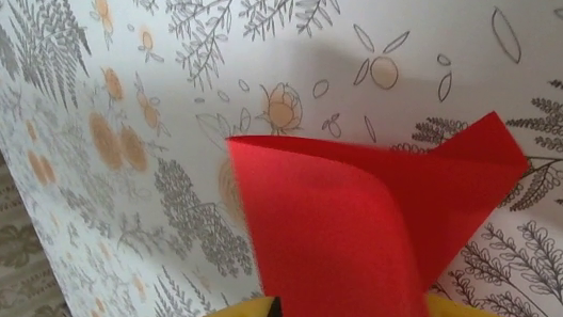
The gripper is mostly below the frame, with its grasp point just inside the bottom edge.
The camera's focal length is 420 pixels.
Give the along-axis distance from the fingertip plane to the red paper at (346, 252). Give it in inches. About 1.5 inches along the axis.
